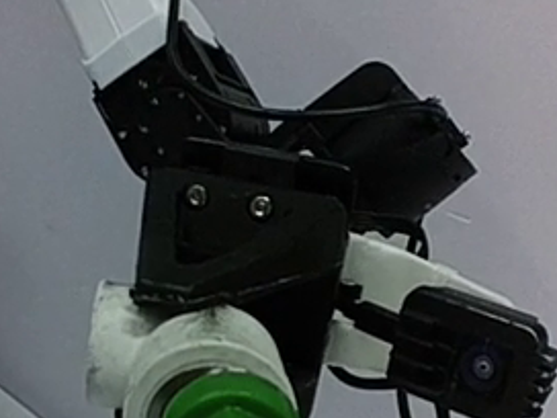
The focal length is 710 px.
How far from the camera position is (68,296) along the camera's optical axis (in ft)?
2.200

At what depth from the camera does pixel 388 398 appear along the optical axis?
2.369 feet

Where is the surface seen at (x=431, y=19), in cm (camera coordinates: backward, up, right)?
(-59.8, 16.7, 13.3)

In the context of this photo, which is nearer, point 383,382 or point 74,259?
point 383,382

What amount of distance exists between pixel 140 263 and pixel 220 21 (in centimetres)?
45.2

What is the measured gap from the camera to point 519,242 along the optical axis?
26.43 inches

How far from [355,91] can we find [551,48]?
1.236ft

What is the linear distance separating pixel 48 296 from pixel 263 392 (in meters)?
0.589

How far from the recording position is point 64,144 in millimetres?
625

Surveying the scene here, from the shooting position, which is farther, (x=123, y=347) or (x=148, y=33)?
(x=148, y=33)

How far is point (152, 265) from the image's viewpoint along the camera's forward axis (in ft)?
0.568

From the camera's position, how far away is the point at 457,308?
0.214 metres

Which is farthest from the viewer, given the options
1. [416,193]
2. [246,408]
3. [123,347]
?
[416,193]

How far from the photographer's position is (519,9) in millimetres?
596

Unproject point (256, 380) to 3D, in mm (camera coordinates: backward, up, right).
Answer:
(-132, -33, -4)

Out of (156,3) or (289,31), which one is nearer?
(156,3)

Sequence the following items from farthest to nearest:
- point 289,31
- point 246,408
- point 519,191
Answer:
point 519,191 → point 289,31 → point 246,408

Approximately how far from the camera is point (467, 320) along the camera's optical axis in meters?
0.212

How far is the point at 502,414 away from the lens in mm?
205

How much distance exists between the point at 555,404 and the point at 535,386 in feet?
1.994

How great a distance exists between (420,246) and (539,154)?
0.380 meters

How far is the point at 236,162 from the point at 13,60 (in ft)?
1.438

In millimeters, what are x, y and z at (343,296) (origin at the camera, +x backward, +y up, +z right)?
(-248, -31, 23)
